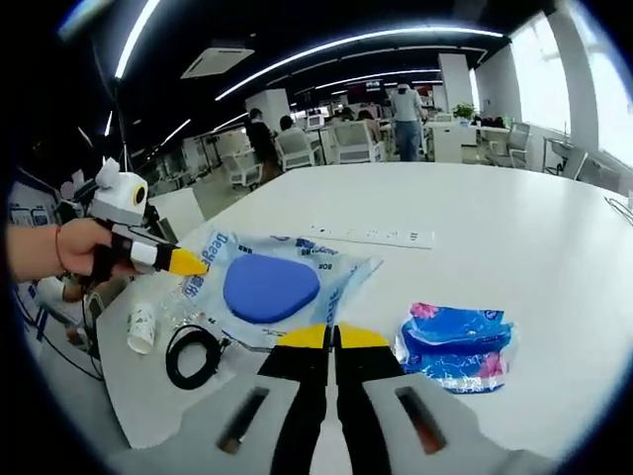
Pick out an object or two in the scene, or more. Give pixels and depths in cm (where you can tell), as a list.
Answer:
- paper cup (141,329)
- blue wrapped pack (457,341): 15.8 cm
- black cable coil (195,354)

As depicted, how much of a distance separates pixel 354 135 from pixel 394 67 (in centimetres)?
389.6

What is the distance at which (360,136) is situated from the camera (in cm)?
230.3

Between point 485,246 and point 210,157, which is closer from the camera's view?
point 485,246

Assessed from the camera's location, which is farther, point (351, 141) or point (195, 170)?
point (195, 170)

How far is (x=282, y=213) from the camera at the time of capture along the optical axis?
608mm

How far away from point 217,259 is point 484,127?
339.5cm

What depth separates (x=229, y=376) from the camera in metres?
0.196

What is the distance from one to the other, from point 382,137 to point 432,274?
2.757 meters

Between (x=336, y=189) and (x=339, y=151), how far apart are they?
2040 millimetres

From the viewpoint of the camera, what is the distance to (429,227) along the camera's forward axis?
39.2 centimetres

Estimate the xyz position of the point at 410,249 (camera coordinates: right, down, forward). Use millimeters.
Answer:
(148, 35, 348)

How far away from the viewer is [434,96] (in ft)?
13.852

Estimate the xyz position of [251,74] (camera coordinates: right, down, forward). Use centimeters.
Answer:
(-169.7, -349.7, 351.7)

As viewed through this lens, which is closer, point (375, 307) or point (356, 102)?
point (375, 307)

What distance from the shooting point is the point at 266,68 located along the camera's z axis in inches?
132.16

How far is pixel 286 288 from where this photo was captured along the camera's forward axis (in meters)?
0.182

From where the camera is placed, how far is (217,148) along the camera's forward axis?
4964mm
